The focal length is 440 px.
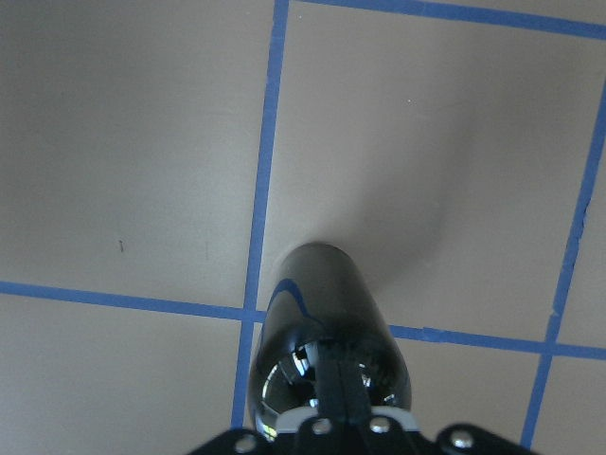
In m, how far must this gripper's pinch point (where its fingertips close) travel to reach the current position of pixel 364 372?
0.022

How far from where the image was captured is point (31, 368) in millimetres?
354

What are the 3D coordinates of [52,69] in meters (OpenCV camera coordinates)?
(-0.184, -0.111, 0.312)

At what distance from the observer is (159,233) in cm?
33.3

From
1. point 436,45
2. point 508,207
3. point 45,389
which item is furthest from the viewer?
point 45,389

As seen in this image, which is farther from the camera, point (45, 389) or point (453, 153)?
point (45, 389)

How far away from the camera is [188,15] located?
0.305 metres

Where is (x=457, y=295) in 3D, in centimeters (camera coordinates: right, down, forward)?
(11.6, 5.5, 34.1)

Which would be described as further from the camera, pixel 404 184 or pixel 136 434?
pixel 136 434

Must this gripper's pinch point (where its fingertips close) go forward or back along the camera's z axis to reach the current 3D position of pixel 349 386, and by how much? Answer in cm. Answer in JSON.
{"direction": "back", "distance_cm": 2.2}

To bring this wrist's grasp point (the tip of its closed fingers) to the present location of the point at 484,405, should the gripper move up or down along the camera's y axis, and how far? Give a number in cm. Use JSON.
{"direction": "down", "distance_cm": 8.8}

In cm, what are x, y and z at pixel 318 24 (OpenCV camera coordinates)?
(0.7, -14.0, 30.6)

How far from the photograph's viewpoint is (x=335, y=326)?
0.190m

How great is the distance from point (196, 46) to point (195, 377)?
0.254 m

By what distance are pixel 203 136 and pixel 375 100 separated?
0.420 ft

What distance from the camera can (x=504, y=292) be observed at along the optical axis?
1.116 feet

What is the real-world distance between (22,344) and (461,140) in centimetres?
37.8

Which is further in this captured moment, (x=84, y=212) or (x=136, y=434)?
(x=136, y=434)

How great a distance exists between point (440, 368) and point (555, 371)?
0.305 ft

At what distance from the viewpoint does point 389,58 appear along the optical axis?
31.0 centimetres

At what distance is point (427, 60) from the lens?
310 millimetres

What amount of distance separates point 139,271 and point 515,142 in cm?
29.9

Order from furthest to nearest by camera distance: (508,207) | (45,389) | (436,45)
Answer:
(45,389) > (508,207) > (436,45)

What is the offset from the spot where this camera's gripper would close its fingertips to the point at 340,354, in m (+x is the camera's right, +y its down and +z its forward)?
(0.002, -0.007, 0.019)

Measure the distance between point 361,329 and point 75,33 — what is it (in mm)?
286

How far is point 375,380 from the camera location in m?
0.179

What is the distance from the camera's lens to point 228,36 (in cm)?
30.8
